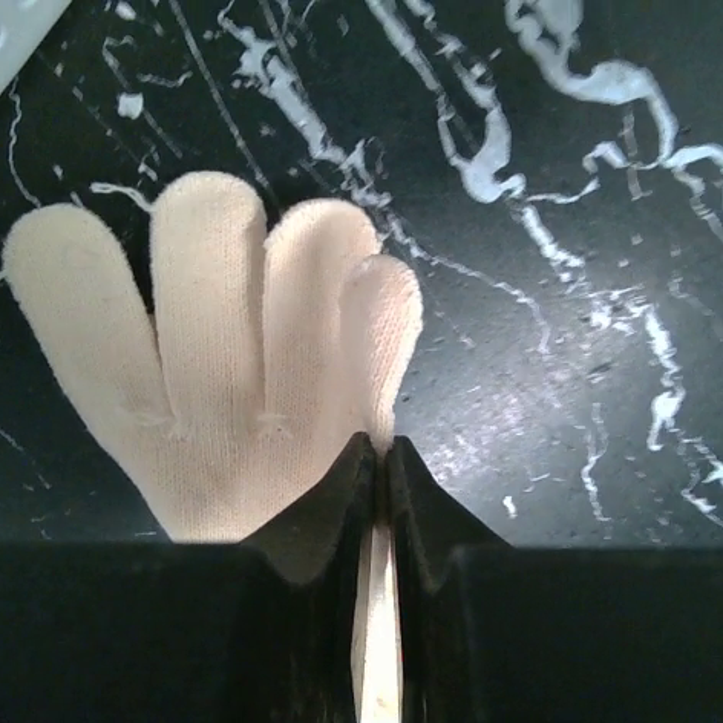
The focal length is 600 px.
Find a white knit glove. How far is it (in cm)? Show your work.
Location: (227, 399)
Edge pixels: (77, 411), (373, 230)
Size in the image = sqrt((373 - 77)^2 + (411 - 230)^2) = 347 px
Real size: about 9.7 cm
Distance = focal length * real size / size in the image = 600 * 9.7 / 347 = 16.8 cm
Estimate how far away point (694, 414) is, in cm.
20.6
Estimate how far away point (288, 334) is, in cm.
16.4
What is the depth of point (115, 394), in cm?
16.6
